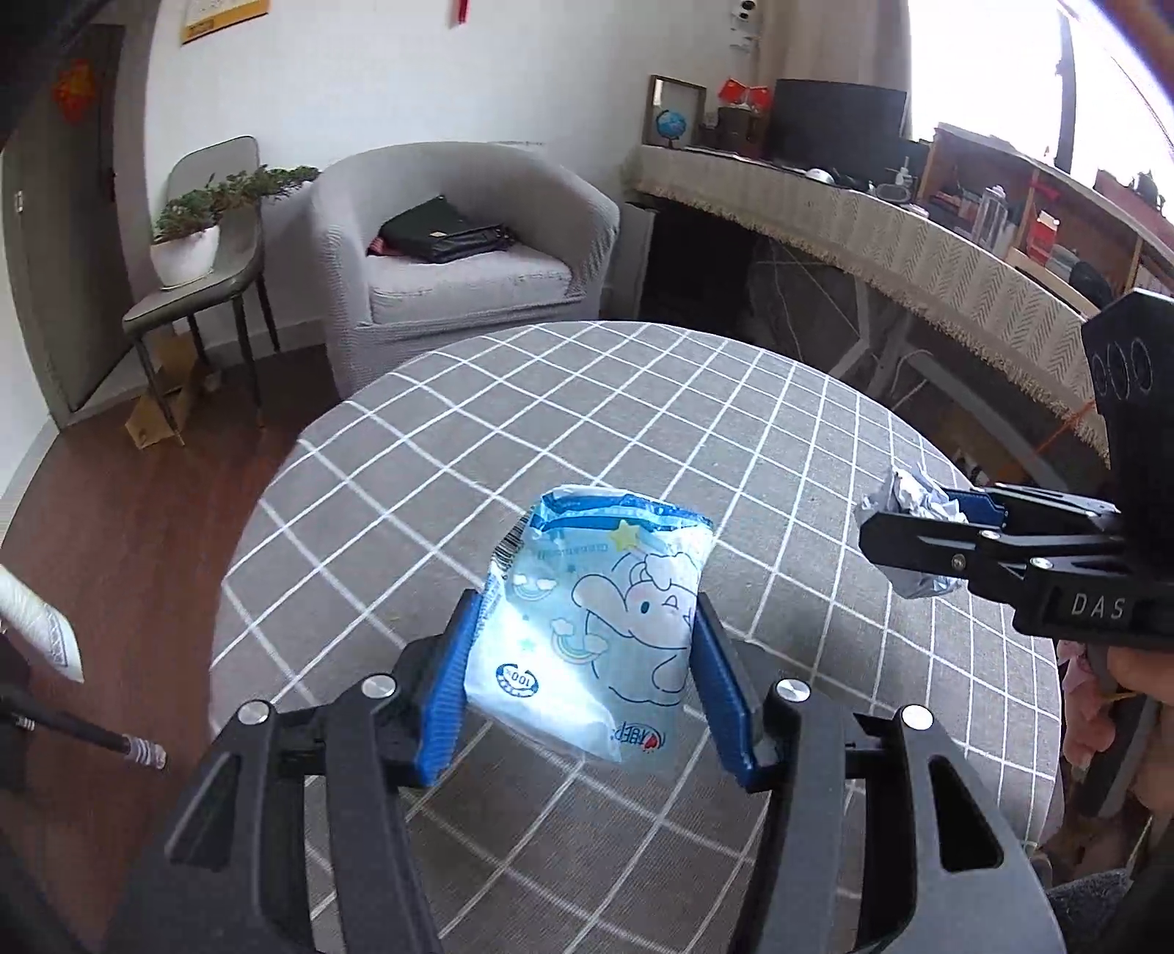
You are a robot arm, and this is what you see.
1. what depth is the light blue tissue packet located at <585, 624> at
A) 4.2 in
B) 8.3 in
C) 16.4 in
A
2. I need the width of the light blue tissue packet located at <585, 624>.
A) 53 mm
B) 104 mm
A
